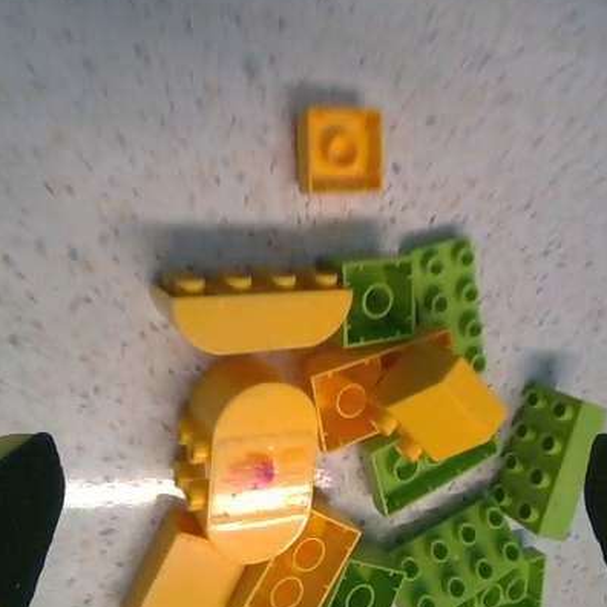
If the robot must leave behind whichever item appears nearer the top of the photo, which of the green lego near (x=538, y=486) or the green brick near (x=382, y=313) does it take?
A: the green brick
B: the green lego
B
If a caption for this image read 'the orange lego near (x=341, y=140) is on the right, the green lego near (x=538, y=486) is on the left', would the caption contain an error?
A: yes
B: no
A
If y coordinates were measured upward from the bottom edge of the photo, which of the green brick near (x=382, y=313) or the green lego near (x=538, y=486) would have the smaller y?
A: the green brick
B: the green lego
B
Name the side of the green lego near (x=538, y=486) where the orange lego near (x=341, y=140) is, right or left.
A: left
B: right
A
